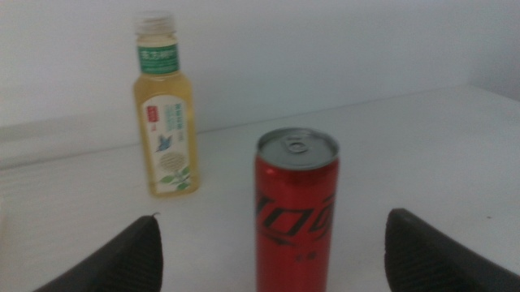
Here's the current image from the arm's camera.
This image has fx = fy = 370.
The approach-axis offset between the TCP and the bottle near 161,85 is 28 cm.
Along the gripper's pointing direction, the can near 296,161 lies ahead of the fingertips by 12 cm.
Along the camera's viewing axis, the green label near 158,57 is 38 cm out.
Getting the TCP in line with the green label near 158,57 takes 11 cm left and 2 cm up.
